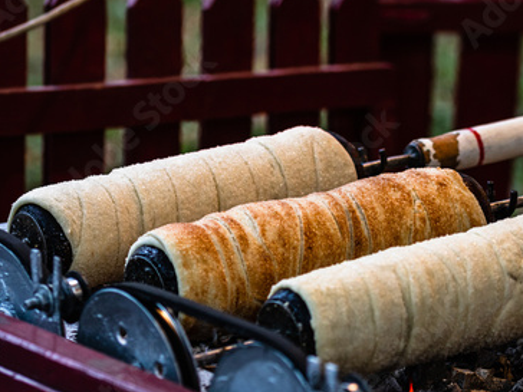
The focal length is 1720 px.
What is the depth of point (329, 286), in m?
1.02
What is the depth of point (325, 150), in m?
1.25
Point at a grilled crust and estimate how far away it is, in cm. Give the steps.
Location: (316, 231)
Edges: (130, 254), (471, 194)
Apparent size = √((471 − 130)² + (254 − 194)²) = 346 px
Real size ≈ 23.0 cm
Distance from the camera = focal length × real size ÷ apparent size = 1720 × 23.0 ÷ 346 = 114.3 cm
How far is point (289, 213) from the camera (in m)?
1.13
